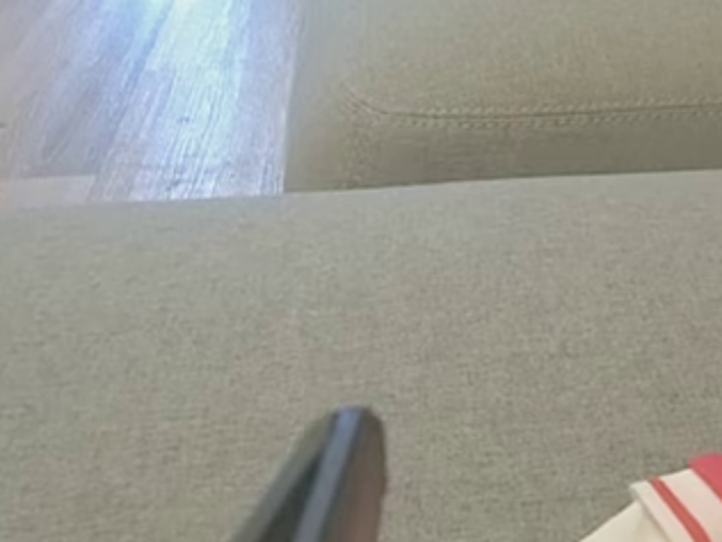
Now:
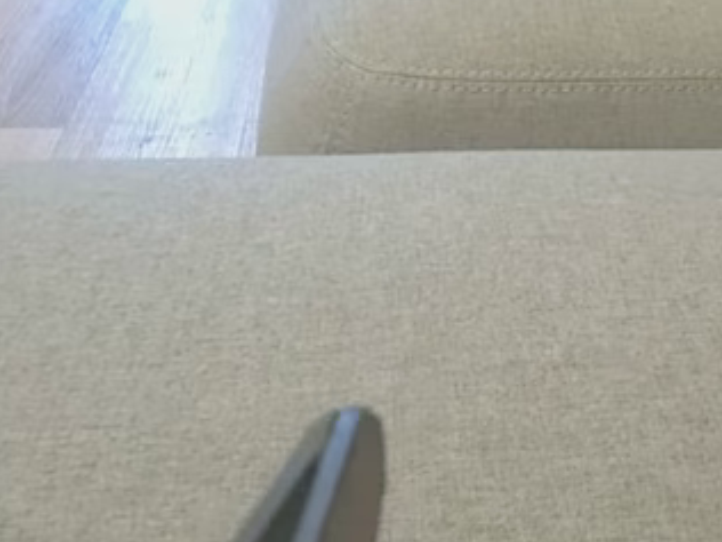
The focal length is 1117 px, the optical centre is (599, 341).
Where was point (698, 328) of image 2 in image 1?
[671, 321]
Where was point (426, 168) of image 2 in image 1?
[438, 197]
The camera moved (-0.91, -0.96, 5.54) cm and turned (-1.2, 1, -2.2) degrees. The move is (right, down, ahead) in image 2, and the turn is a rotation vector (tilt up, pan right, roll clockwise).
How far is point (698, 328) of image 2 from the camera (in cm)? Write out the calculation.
In image 1: (671, 321)
Lens distortion: small
Corrected for the turn = (671, 321) rotated by (1.2, -1, 2.2) degrees = (653, 300)
Shift in x = 653 − 698 = -45 px
Pixels from centre = 653 − 599 = 54 px
Depth = (focal length × move right − pixels from centre × move ahead) ÷ shift = (1117 × (-0.91) − 54 × 5.54) ÷ (-45) = (-1016.47 − 299.16) ÷ (-45) = -1315.63 ÷ (-45) = 29.2 cm
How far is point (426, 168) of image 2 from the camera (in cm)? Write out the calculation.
In image 1: (438, 197)
Lens distortion: small
Corrected for the turn = (438, 197) rotated by (1.2, -1, 2.2) degrees = (424, 166)
Shift in x = 424 − 426 = -2 px, too small to triangulate
Estimated depth ≈ 39.3 cm
